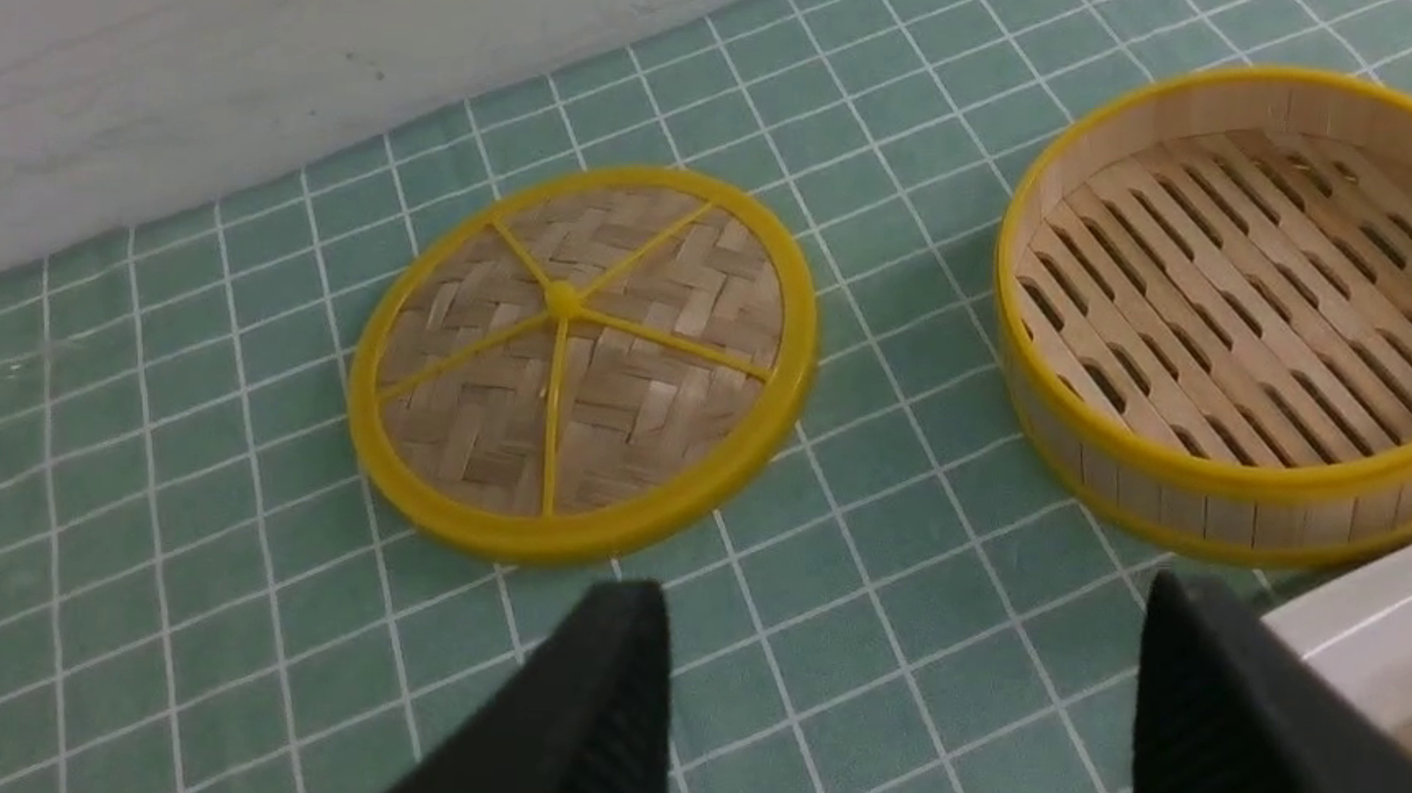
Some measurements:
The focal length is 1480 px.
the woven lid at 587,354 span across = 225 mm
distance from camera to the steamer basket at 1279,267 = 668 mm
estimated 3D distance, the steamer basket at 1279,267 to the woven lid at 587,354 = 319 mm
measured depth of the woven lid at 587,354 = 692 mm
